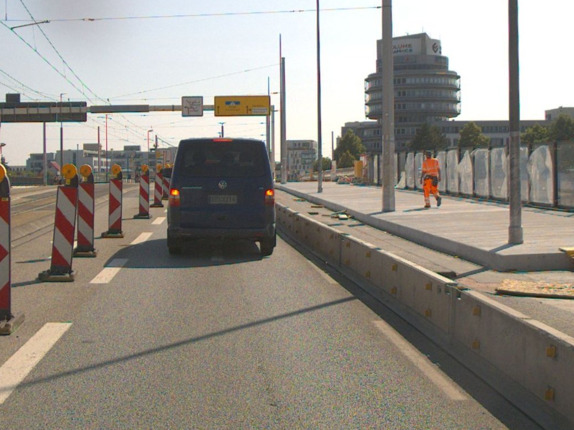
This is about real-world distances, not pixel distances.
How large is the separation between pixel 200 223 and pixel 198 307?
4.99m

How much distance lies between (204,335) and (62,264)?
14.7ft

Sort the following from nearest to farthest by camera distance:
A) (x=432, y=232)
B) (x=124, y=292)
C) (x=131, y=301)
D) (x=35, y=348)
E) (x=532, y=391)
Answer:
1. (x=532, y=391)
2. (x=35, y=348)
3. (x=131, y=301)
4. (x=124, y=292)
5. (x=432, y=232)

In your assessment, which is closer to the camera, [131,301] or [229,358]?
[229,358]

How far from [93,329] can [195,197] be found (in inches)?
254

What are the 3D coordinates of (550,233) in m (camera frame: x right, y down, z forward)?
(5.07, 0.33, 17.71)

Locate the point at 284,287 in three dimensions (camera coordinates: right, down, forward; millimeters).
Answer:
(-38, 867, 11487)

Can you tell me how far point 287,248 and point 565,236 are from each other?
511 centimetres

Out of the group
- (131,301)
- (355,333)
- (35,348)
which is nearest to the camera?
(35,348)

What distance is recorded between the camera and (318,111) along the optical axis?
148 feet

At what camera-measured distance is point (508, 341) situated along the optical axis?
6.49m

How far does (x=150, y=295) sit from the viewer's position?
421 inches

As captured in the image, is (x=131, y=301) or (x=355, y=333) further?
(x=131, y=301)

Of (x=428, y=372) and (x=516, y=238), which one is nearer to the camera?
(x=428, y=372)

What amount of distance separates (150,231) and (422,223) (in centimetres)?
646

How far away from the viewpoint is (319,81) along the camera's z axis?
45197 mm

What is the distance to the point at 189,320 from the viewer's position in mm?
9003

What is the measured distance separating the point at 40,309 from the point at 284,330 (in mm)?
2835

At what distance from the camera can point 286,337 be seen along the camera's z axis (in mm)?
8173

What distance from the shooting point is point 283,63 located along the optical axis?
237 ft

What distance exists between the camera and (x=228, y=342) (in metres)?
7.83

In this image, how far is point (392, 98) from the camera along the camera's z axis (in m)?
27.2

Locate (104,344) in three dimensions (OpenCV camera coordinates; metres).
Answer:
(-1.58, 1.07, 7.76)
